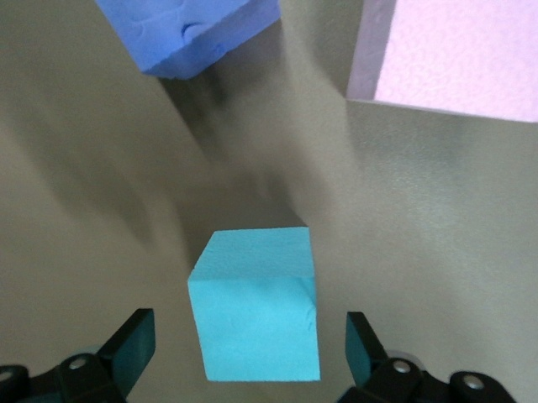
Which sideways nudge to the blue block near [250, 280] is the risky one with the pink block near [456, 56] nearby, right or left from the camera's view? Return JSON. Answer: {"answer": "right"}
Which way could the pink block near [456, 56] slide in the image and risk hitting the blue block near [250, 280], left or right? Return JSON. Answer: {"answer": "left"}
